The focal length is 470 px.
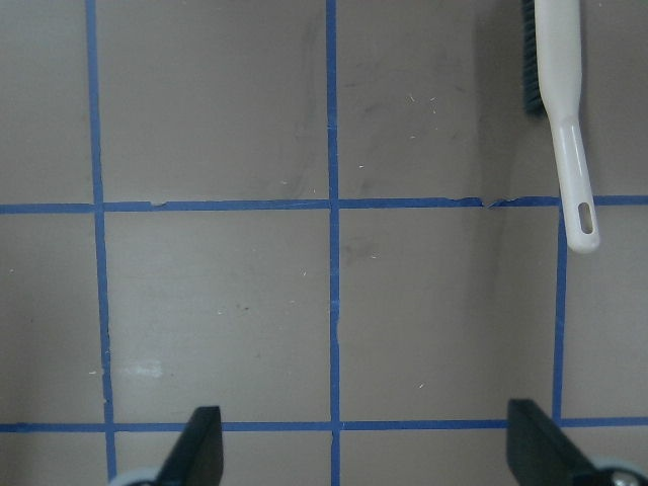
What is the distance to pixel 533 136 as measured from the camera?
47.7 centimetres

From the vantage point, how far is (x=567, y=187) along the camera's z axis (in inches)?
16.28

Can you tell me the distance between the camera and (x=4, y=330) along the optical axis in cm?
49.7

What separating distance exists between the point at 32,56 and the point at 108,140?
0.11 m

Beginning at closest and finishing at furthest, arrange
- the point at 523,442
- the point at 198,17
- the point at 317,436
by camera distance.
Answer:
the point at 523,442, the point at 198,17, the point at 317,436

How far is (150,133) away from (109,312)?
0.630 ft

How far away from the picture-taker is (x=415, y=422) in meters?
0.50

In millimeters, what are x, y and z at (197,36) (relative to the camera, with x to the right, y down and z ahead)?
(-128, -208, 470)

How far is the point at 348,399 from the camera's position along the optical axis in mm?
502

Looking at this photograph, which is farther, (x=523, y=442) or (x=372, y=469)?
(x=372, y=469)

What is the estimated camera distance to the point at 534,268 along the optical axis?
19.25 inches

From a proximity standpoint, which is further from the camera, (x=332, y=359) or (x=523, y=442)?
(x=332, y=359)

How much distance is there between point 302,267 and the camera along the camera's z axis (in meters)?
0.49

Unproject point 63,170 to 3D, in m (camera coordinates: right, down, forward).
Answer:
(-0.270, -0.076, 0.482)

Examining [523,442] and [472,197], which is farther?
[472,197]

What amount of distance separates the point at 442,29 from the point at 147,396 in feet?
1.60

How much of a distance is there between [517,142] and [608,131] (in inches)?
3.63

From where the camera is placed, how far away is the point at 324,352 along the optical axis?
1.632ft

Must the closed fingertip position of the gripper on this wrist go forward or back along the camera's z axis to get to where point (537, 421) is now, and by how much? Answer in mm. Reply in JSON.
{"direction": "back", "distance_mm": 32}

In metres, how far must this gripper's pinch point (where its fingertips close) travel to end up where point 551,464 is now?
0.06

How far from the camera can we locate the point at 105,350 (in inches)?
19.60

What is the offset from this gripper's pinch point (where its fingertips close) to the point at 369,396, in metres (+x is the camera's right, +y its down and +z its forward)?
(0.034, 0.104, 0.341)

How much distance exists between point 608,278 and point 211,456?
485 millimetres

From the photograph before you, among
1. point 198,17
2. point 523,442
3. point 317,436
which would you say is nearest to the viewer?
point 523,442

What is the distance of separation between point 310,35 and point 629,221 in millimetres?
378

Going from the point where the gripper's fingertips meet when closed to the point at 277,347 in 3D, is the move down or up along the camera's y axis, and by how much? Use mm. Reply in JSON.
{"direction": "down", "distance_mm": 51}

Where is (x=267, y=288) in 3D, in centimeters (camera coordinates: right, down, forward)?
(-6.0, 4.5, 49.2)
